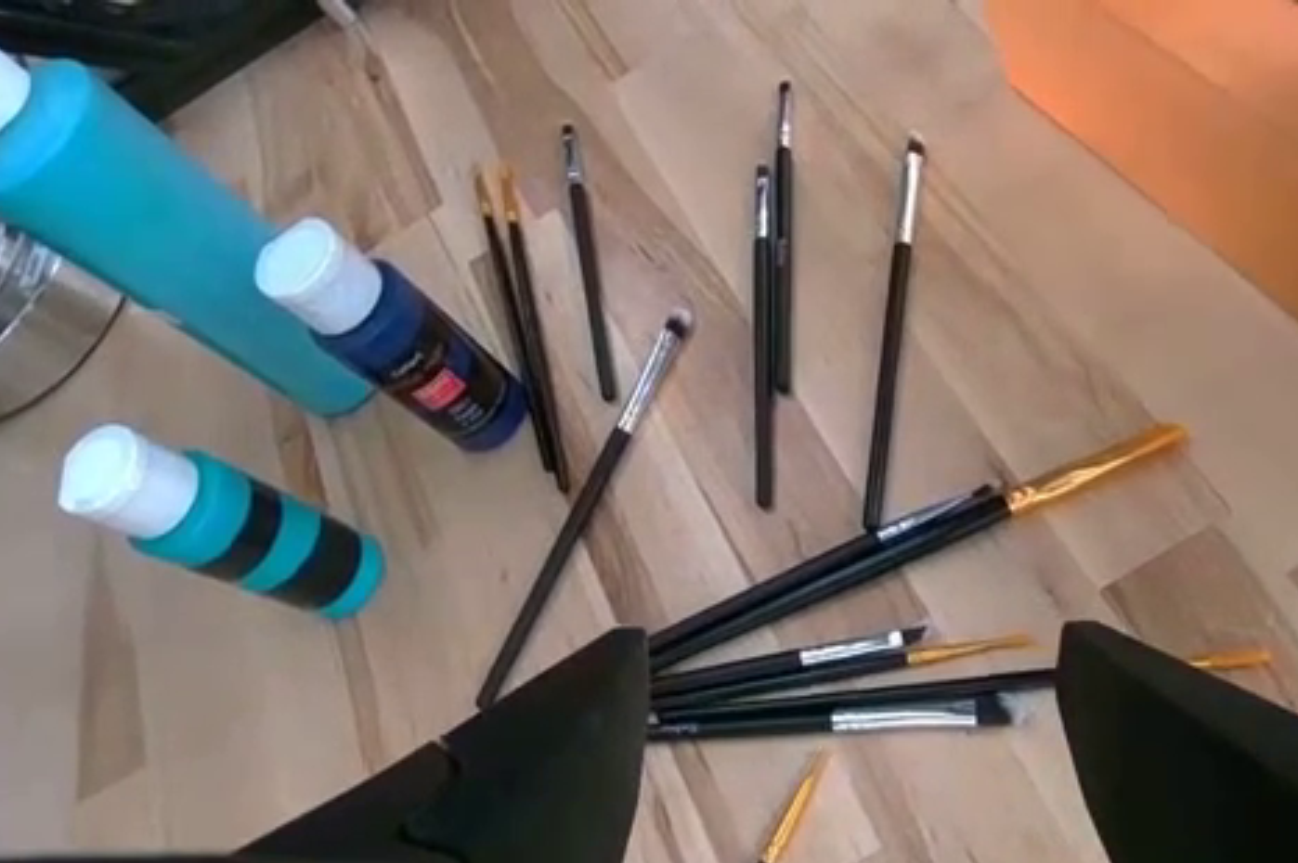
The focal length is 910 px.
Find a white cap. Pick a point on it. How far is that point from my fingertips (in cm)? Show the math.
Where the fingertips would meet: at (872, 655), depth: about 10.9 cm
White cap: at (126, 474), depth: about 24.2 cm
Forward = object depth - fingertip depth = 24.2 - 10.9 = 13.3 cm
Right of the fingertips: about -18.9 cm
Down from the fingertips: about -2.6 cm
Distance = sqrt(forward^2 + right^2 + down^2) = sqrt(13.3^2 + (-18.9)^2 + (-2.6)^2) = 23.3 cm
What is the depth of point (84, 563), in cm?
37.3
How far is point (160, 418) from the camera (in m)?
0.393
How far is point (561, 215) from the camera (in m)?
0.371
